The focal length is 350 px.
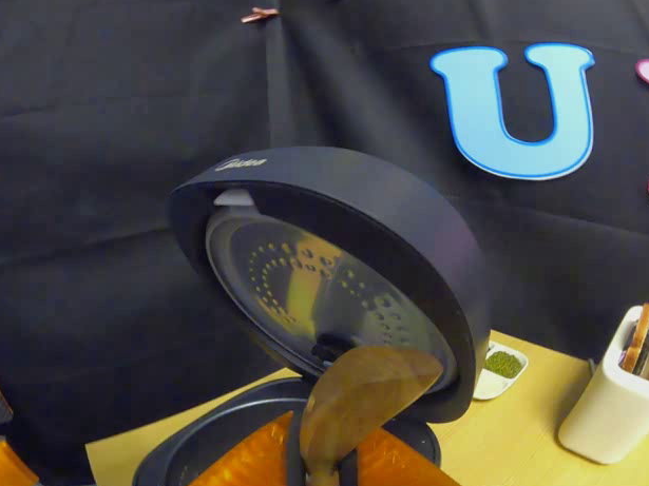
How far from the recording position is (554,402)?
397 mm

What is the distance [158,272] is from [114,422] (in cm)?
68.0

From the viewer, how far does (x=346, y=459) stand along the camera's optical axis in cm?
8.7

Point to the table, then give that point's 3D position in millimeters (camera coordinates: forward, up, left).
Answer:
[528, 452], at (315, -314, -280)

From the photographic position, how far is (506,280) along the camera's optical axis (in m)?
0.640

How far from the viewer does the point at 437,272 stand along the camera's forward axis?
0.412ft

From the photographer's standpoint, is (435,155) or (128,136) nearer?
(435,155)

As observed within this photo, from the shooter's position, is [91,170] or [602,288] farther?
[91,170]

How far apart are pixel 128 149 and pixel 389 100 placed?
79.4 centimetres

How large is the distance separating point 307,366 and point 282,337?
42mm

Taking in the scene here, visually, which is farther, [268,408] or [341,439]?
[268,408]

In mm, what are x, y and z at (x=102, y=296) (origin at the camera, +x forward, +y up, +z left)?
(940, -186, 725)

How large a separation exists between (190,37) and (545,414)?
57.54 inches

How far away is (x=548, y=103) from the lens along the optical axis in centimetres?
48.4

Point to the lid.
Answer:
[369, 226]

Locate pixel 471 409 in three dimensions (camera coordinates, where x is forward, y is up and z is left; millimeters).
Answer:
(424, -279, -223)

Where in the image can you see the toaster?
(628, 384)

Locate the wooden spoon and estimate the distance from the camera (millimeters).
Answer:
(359, 394), 89 millimeters

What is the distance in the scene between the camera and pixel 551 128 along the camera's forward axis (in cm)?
49.8

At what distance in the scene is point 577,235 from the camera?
1.709 feet

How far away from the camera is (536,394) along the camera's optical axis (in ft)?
1.393
